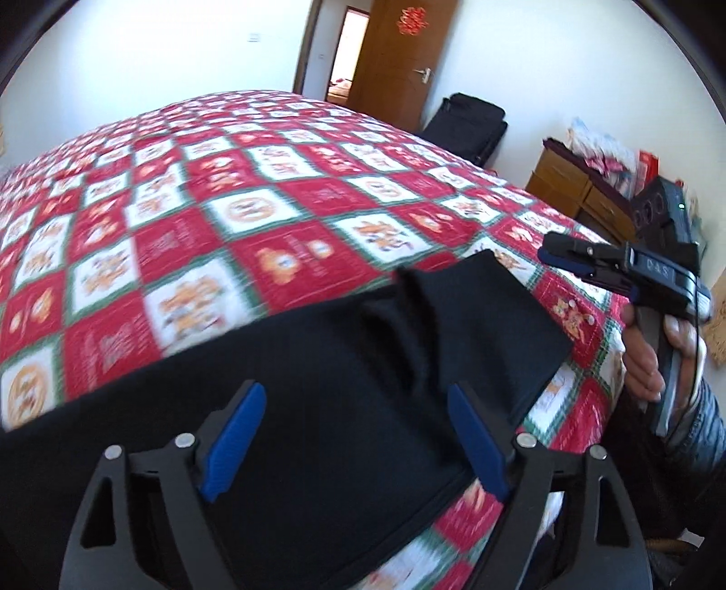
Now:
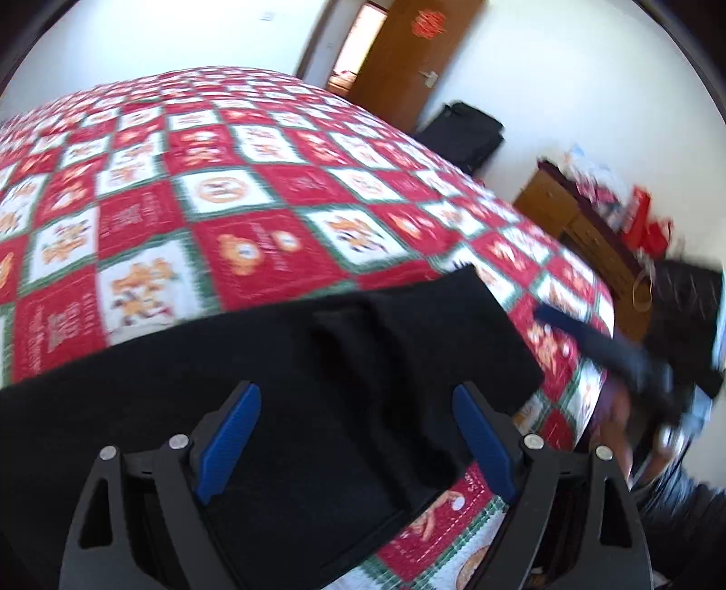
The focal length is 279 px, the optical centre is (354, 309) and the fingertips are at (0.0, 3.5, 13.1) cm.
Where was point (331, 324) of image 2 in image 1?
[382, 309]
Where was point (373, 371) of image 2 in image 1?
[417, 351]
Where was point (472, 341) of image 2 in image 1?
[500, 318]
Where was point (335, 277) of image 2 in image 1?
[369, 276]
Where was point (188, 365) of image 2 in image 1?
[244, 364]
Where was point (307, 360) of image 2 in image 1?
[355, 349]
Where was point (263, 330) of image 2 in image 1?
[313, 326]
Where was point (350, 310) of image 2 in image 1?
[394, 296]
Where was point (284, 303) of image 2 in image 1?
[326, 302]
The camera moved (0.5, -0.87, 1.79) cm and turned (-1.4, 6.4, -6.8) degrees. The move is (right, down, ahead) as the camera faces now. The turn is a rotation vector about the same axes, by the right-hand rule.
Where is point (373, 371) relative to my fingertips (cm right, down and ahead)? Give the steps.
In image 1: (417, 351)
Lens distortion: small
With the camera's turn undone = (417, 351) rotated by (1.4, -6.4, 6.8) degrees = (380, 349)
Shift in y = 349 - 371 = -22 px
Pixels from centre = 349 - 309 = 40 px
Depth = (focal length * move down - pixels from centre * move ahead) / shift = (279 * (-0.87) - 40 * 1.79) / (-22) = (-242.73 - 71.6) / (-22) = -314.33 / (-22) = 14.3 cm
Right of the camera = (x - centre x) * depth / focal length = (373 - 354) * 14.3 / 279 = 1.0 cm
Down from the camera = (y - centre y) * depth / focal length = (371 - 309) * 14.3 / 279 = 3.2 cm
From the fingertips = (right, down, depth) - fingertips = (1.0, 3.2, 14.3) - (0.0, 3.5, 13.1) = (1.0, -0.3, 1.2) cm
Between the fingers? maybe
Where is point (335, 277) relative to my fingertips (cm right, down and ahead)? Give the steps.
In image 1: (369, 276)
Lens distortion: small
With the camera's turn undone = (369, 276) rotated by (1.4, -6.4, 6.8) degrees = (342, 269)
Shift in y = 269 - 277 = -8 px, too small to triangulate
Depth by eye: about 20.5 cm
Right of the camera = (x - centre x) * depth / focal length = (335 - 354) * 20.5 / 279 = -1.4 cm
Down from the camera = (y - centre y) * depth / focal length = (277 - 309) * 20.5 / 279 = -2.4 cm
From the fingertips = (right, down, depth) - fingertips = (-1.4, -2.4, 20.5) - (0.0, 3.5, 13.1) = (-1.4, -5.9, 7.4) cm
Between the fingers? no
